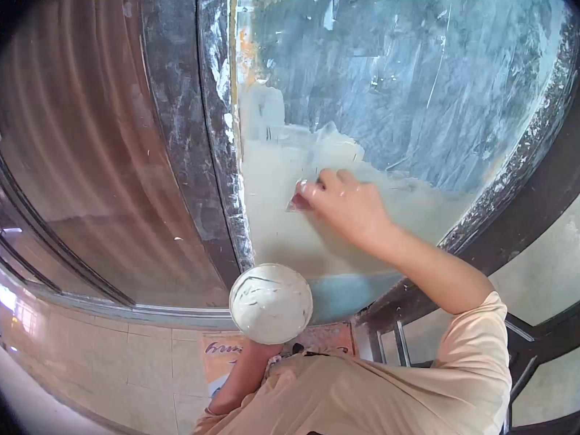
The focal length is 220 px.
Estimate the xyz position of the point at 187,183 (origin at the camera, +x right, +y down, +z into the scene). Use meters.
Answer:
(-0.175, -0.058, 0.350)

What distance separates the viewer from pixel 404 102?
0.251 metres

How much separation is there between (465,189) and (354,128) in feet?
1.159

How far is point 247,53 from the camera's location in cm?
19.5

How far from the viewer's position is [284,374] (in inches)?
13.35

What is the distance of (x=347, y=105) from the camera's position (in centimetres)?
25.8

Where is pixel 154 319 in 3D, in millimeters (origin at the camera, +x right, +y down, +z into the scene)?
(-845, 620, 1093)

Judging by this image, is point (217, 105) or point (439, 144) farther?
point (439, 144)

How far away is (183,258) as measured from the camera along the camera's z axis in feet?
3.407

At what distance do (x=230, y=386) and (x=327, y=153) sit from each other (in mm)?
460

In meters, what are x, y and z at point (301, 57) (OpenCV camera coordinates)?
(0.010, -0.180, 0.205)

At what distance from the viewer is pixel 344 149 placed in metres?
0.317

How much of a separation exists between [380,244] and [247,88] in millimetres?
263

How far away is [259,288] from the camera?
1.327 feet

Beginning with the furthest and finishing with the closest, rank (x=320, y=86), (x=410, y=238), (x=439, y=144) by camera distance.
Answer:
(x=439, y=144)
(x=410, y=238)
(x=320, y=86)

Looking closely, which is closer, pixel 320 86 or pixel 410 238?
pixel 320 86

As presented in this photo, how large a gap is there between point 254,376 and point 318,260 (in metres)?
0.368

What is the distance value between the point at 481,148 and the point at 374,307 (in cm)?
103.2

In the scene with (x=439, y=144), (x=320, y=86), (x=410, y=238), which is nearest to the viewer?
(x=320, y=86)

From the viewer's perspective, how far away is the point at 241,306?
384mm

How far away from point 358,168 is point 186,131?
269 mm

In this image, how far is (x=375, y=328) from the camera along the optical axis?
3.865 feet
